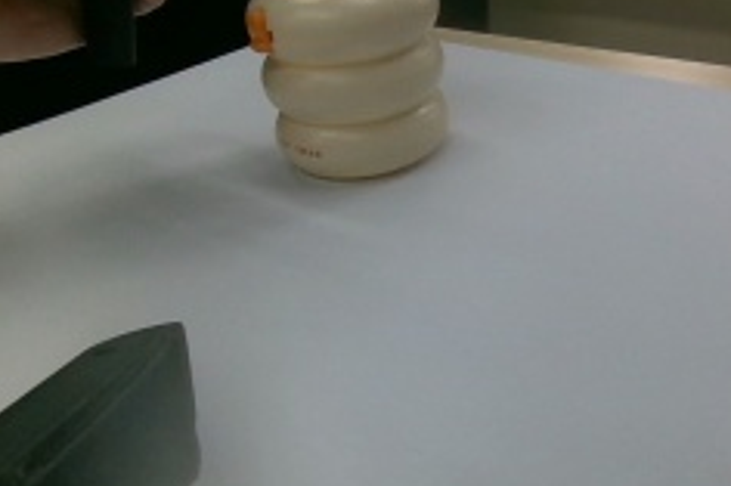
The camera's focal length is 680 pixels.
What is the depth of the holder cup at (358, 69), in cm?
36.1
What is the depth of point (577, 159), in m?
0.374
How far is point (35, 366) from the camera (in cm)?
27.5
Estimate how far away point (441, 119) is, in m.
0.390
